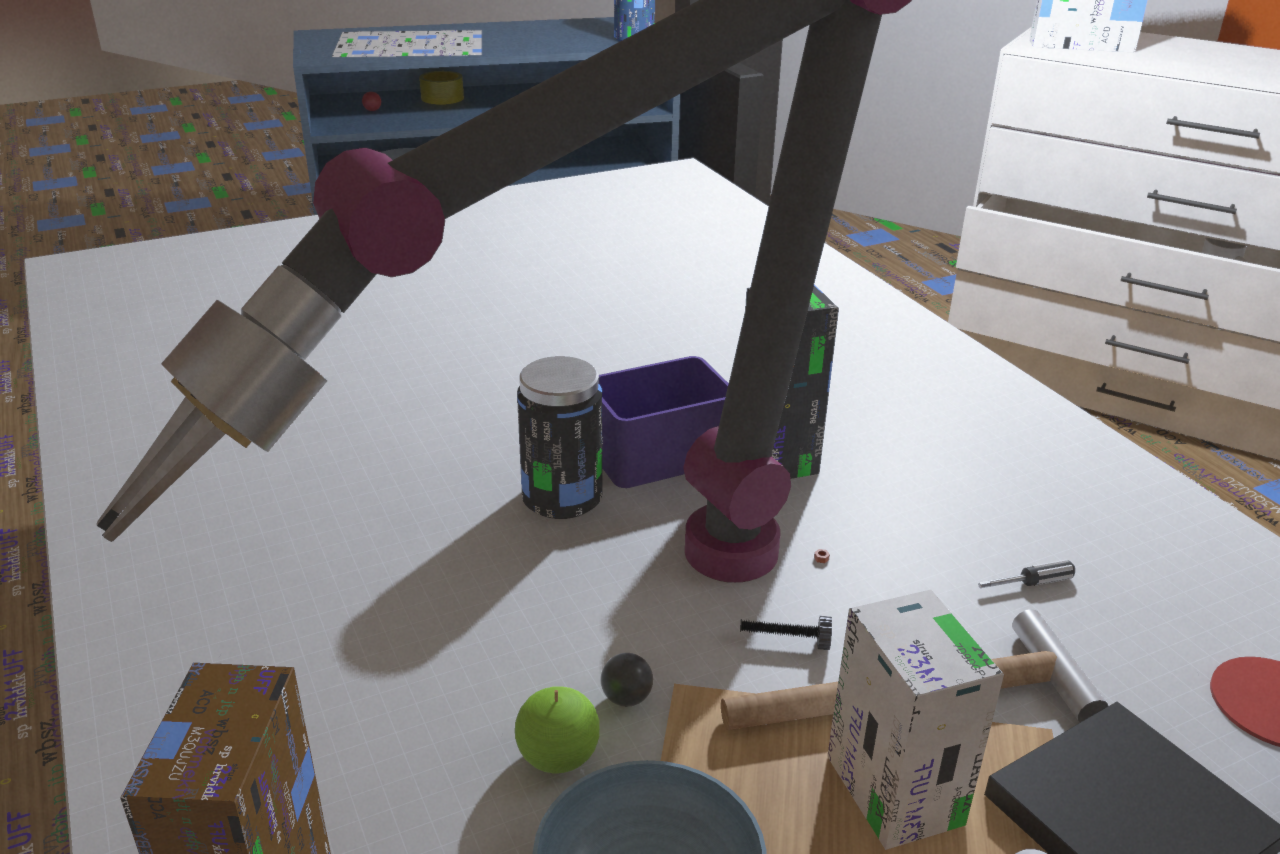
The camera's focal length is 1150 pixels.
3D distance between the jar at <560, 436> and the bin at <662, 432>: 13 cm
pixel <1210, 725> z distance from camera: 92 cm
depth reading for the ball at <626, 679>: 91 cm
